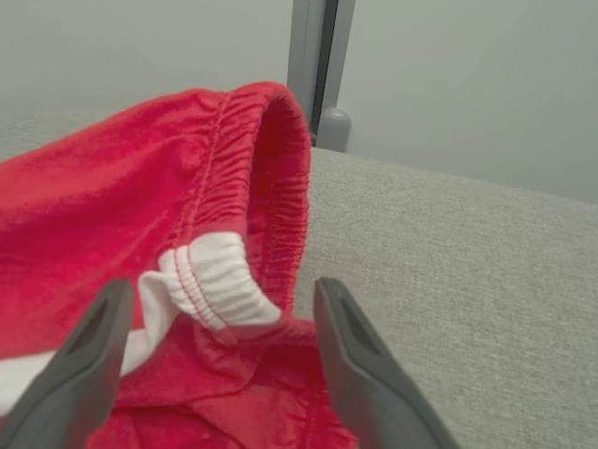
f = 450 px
1. the depth at the garment near (220, 287)?
9.9 cm
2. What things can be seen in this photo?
A red and white piece of fabric, two dark gripper fingers, a speckled grey surface, a grey upright post and pale panels.
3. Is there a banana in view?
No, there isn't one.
4. Distance of the vertical post near (328, 5) from the lens?
54.1 cm
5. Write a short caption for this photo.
A gripper reaches toward gathered cloth on a grey surface.
